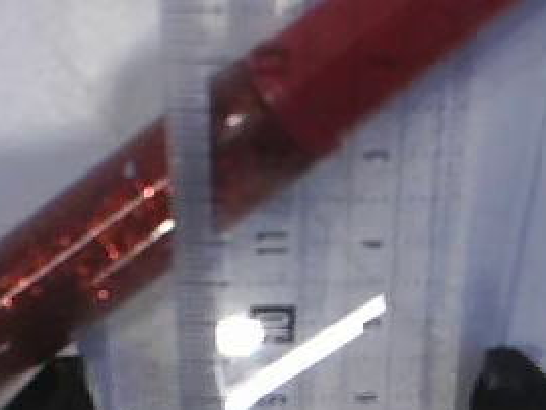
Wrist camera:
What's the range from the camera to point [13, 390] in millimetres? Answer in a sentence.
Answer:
Seen from the camera, point [13, 390] lies at a depth of 121 millimetres.
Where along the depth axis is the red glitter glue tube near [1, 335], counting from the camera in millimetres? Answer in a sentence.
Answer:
The camera depth at the red glitter glue tube near [1, 335] is 115 millimetres.
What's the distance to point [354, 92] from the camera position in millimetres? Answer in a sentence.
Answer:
The distance from the camera to point [354, 92] is 97 millimetres.
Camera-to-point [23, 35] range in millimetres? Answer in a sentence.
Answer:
The estimated depth of point [23, 35] from the camera is 111 millimetres.
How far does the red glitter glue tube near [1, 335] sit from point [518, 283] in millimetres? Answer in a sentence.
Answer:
The red glitter glue tube near [1, 335] lies at a distance from point [518, 283] of about 60 millimetres.
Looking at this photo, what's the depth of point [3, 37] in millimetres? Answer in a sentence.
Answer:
Point [3, 37] sits 112 millimetres from the camera.
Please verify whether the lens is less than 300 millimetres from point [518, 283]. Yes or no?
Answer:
Yes
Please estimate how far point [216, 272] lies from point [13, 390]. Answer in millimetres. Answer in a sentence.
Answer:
Taking depth into account, point [216, 272] and point [13, 390] are 32 millimetres apart.
